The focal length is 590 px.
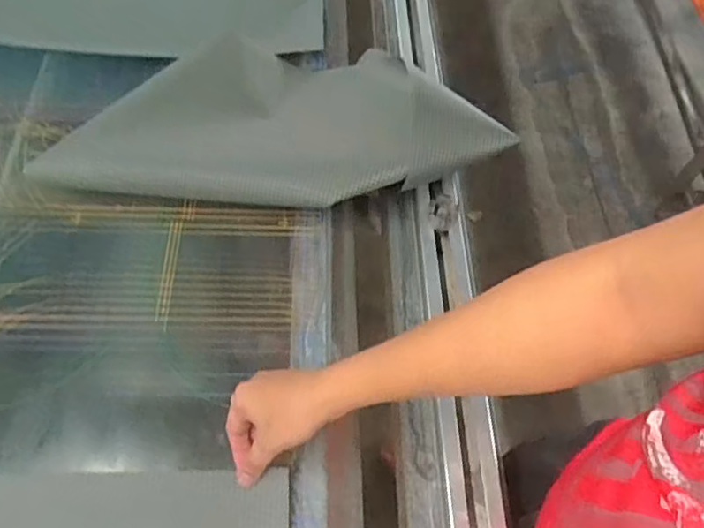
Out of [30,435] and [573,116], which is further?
[573,116]

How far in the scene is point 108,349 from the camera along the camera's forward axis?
600 mm

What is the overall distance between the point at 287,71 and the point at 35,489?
0.578m

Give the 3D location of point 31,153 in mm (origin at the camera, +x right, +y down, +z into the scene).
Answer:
(-390, -135, 711)

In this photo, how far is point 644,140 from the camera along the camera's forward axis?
5.846 ft

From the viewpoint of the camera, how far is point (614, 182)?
169.9 centimetres

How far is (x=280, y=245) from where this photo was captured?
68.0cm

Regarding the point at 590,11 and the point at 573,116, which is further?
the point at 590,11

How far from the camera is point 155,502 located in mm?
521

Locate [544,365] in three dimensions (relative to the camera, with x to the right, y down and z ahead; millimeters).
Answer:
(129, 68, 392)

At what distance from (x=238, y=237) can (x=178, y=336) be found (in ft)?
0.453

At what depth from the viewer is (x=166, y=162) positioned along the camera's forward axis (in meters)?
0.666

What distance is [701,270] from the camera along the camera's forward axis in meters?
0.304

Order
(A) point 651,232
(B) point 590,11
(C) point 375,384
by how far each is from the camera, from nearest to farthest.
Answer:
(A) point 651,232, (C) point 375,384, (B) point 590,11

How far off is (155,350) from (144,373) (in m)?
0.026

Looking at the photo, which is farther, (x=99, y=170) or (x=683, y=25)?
(x=683, y=25)

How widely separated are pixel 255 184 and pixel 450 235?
0.758 ft

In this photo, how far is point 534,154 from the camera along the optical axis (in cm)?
175.3

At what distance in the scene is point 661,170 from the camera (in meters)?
1.692

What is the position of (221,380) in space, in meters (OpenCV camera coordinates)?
(-0.133, 0.119, 0.595)

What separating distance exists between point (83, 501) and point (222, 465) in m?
0.120

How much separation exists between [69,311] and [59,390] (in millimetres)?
87

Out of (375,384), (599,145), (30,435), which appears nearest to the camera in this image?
(375,384)
